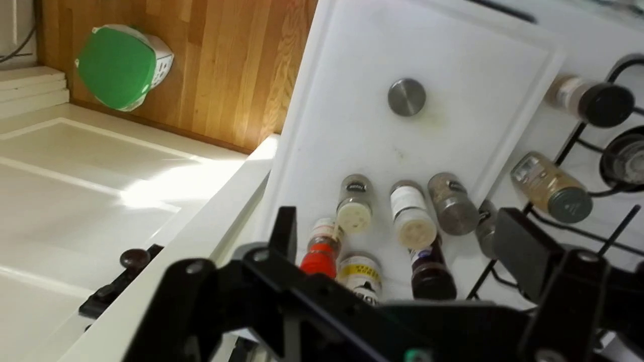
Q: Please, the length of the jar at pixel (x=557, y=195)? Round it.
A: 4 in.
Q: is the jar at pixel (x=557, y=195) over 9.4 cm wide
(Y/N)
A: N.
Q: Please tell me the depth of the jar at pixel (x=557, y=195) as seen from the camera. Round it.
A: 17 in.
